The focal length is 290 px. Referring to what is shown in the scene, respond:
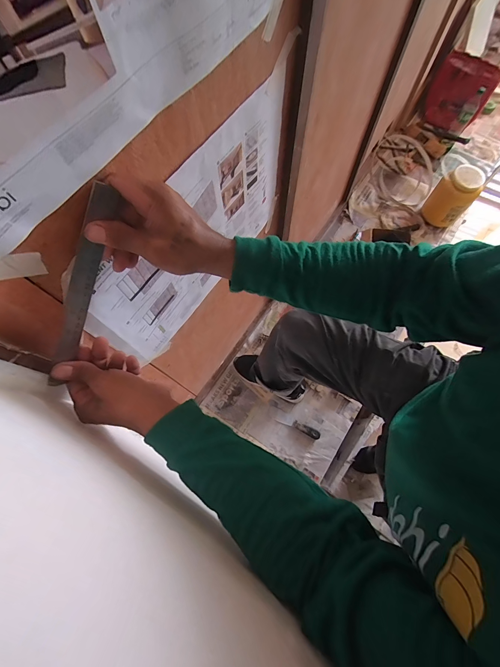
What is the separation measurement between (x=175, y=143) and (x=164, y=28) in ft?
0.323

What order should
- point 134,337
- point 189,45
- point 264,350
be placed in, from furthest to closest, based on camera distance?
point 264,350 > point 134,337 > point 189,45

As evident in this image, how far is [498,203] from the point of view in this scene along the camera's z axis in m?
1.946

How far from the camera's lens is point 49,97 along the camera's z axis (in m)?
0.217

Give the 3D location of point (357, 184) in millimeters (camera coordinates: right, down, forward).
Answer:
(504, -699, 1378)

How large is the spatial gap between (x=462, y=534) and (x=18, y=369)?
0.425 m

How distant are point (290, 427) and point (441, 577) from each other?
86.1 cm

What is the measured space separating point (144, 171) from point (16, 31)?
14.9 cm

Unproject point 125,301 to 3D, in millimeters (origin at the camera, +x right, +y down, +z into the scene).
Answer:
(-181, -47, 427)

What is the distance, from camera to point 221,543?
0.301 meters

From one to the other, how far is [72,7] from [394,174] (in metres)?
1.528

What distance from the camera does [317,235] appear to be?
1.242 meters

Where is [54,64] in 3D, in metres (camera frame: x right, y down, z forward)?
(-0.138, -0.190, 0.208)

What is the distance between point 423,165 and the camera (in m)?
1.364

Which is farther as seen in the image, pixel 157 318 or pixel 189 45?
pixel 157 318

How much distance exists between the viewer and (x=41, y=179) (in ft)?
0.797

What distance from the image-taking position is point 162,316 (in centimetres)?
54.5

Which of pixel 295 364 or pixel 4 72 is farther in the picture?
pixel 295 364

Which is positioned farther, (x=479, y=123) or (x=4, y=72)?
(x=479, y=123)

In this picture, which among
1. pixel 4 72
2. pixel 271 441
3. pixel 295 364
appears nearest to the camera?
pixel 4 72

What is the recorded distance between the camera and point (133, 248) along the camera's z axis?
30.0 centimetres

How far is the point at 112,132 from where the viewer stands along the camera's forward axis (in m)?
0.271

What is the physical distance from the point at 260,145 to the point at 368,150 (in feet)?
3.421
